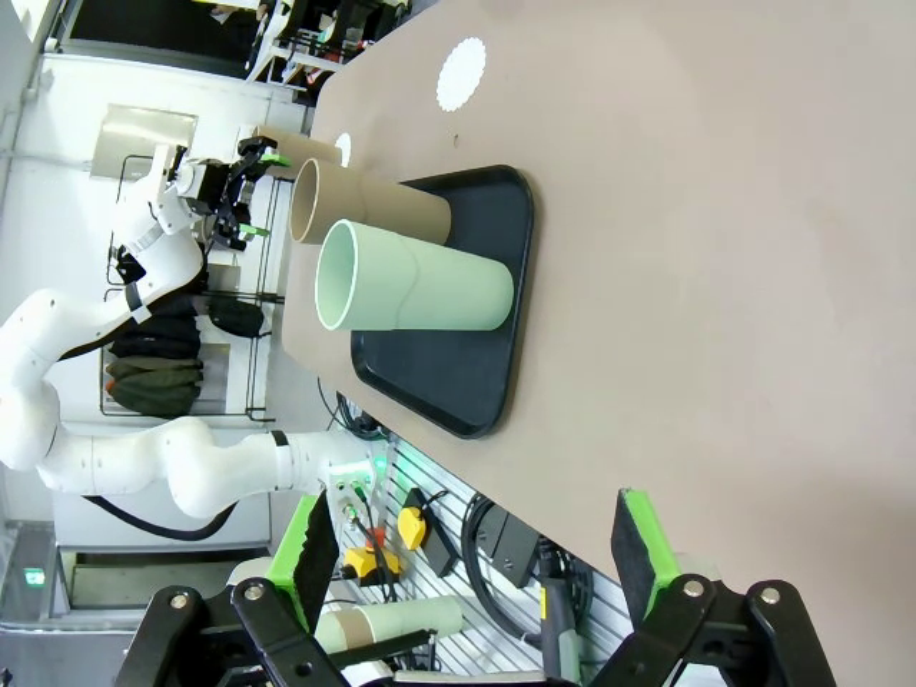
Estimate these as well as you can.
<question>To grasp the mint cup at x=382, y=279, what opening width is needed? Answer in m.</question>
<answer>0.072</answer>
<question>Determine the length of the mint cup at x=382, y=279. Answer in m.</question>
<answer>0.170</answer>
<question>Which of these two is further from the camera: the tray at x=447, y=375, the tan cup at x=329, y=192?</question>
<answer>tray</answer>
